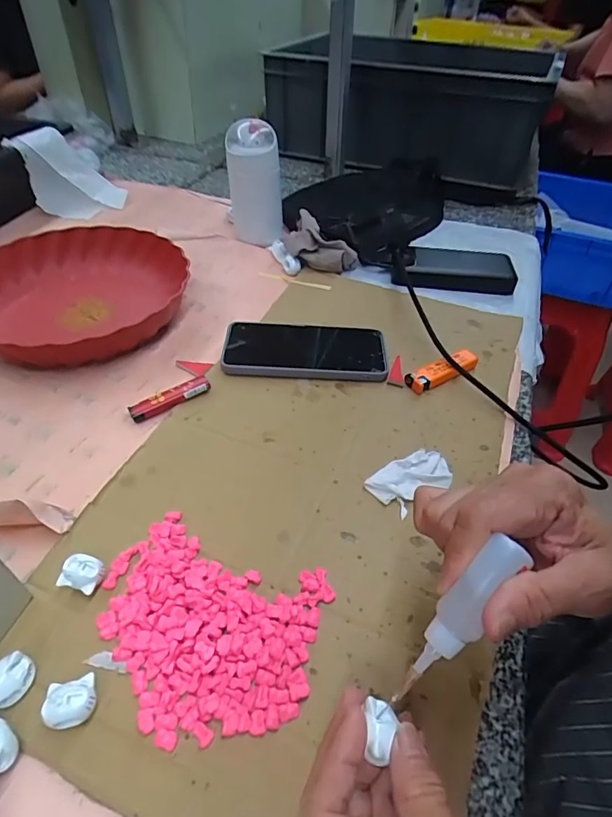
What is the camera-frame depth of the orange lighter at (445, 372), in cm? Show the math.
Opposite edges: (408, 387), (476, 356)
Actual span across the line of sight ~ 7.5 cm
Apparent span = sqrt((476 - 408)**2 + (387 - 356)**2) = 75 px
Focal length ~ 470 px
Depth = focal length * actual span / apparent span = 470 * 7.5 / 75 = 47.0 cm
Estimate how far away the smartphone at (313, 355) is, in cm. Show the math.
Opposite edges: (223, 347), (386, 356)
Actual span across the line of sight ~ 16.7 cm
Apparent span = sqrt((386 - 223)**2 + (356 - 347)**2) = 163 px
Depth = focal length * actual span / apparent span = 470 * 16.7 / 163 = 48.2 cm
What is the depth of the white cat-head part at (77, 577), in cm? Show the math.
Opposite edges: (62, 566), (101, 581)
Actual span across the line of sight ~ 2.7 cm
Apparent span = sqrt((101 - 62)**2 + (581 - 566)**2) = 42 px
Depth = focal length * actual span / apparent span = 470 * 2.7 / 42 = 30.2 cm
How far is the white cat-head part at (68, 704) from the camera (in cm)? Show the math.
Opposite edges: (93, 672), (45, 725)
Actual span across the line of sight ~ 3.8 cm
Apparent span = sqrt((93 - 45)**2 + (725 - 672)**2) = 72 px
Depth = focal length * actual span / apparent span = 470 * 3.8 / 72 = 24.8 cm
